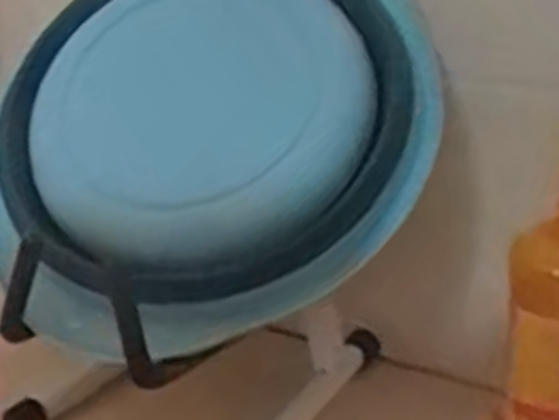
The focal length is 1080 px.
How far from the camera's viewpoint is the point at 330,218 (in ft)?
2.71

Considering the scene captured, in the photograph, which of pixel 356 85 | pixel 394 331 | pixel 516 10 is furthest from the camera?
pixel 394 331

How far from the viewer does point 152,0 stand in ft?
2.85

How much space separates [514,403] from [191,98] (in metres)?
0.35

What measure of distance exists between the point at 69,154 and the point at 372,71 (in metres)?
0.26

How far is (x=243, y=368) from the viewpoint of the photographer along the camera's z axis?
3.376ft

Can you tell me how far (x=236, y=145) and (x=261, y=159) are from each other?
0.02 meters

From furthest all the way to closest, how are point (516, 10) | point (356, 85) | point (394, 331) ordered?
point (394, 331) > point (516, 10) > point (356, 85)

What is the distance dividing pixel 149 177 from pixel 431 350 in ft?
1.00

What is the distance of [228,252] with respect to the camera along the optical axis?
84.5 centimetres

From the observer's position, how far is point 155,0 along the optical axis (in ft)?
2.85

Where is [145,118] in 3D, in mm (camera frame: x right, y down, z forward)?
(-108, -74, 866)

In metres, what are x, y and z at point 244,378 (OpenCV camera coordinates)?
(-0.033, 0.160, 1.033)

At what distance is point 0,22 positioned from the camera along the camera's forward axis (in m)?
1.11

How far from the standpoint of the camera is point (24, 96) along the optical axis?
896 mm

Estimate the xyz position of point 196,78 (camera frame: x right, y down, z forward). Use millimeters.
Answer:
(-67, -106, 862)

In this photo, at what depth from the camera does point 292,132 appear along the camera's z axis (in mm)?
838

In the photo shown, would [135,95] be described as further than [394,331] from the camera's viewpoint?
No

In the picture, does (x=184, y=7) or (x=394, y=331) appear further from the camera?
(x=394, y=331)

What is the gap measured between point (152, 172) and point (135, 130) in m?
0.04

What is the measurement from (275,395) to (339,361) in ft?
0.24

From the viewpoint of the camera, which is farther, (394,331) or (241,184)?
(394,331)

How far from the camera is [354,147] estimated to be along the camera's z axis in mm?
820
